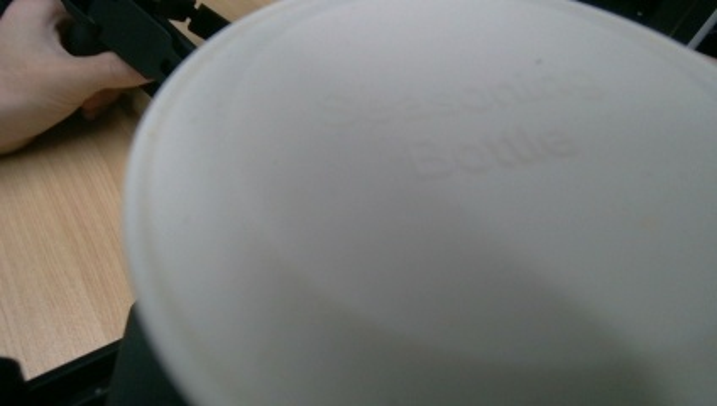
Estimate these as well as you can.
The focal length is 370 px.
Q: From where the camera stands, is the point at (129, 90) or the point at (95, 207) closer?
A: point at (95, 207)
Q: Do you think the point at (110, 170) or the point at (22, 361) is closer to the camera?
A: point at (22, 361)
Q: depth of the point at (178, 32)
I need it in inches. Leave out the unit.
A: 7.3
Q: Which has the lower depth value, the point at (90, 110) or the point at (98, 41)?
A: point at (98, 41)
